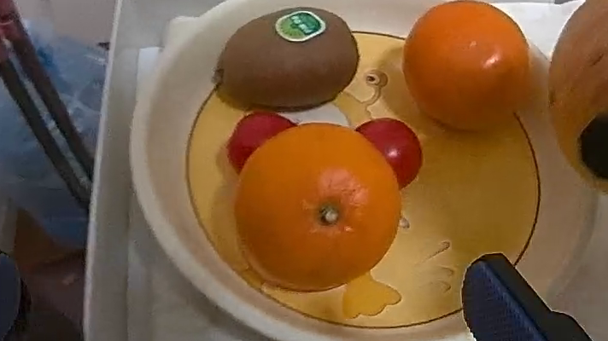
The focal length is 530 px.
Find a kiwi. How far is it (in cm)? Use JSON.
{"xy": [290, 60], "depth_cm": 22.3}
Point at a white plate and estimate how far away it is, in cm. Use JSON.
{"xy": [162, 196], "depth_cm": 18.9}
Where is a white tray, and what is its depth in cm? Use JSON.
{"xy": [111, 179], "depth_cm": 19.4}
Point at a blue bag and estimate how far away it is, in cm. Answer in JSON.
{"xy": [8, 136], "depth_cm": 75.4}
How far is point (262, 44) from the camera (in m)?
0.226
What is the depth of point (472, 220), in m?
0.201
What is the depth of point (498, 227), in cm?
19.7
